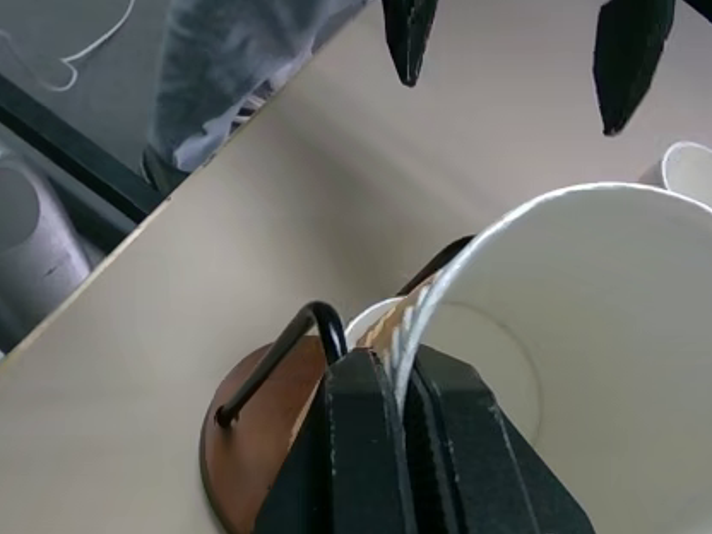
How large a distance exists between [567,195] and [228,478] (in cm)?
20.1

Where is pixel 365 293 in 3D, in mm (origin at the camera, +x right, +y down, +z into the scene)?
(5, 14, 339)

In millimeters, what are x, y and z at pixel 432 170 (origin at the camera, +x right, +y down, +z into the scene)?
(44, -56, 399)

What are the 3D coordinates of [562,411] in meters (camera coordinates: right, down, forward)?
(0.047, 0.033, 0.154)

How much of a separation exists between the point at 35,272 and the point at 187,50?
478 mm

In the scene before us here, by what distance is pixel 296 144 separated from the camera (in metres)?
0.364

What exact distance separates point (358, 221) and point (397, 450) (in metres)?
0.295

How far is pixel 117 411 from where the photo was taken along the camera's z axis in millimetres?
260

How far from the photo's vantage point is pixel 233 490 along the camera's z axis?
0.254m

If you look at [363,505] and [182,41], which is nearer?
[363,505]

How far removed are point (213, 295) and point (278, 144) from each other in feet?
0.325

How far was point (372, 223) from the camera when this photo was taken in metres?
0.362

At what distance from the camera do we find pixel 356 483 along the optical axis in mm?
63

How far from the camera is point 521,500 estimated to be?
0.063m

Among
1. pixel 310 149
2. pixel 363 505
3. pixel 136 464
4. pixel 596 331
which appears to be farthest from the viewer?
pixel 310 149

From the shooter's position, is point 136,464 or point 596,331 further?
point 136,464

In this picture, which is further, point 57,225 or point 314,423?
point 57,225

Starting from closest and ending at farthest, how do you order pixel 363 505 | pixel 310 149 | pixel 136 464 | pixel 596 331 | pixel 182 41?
pixel 363 505, pixel 596 331, pixel 136 464, pixel 310 149, pixel 182 41

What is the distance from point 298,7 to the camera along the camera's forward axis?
745 millimetres

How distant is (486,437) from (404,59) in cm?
15.3

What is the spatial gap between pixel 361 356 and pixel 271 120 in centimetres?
29.8

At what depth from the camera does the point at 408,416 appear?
78 millimetres

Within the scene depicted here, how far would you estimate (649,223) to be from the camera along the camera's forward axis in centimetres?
10.1
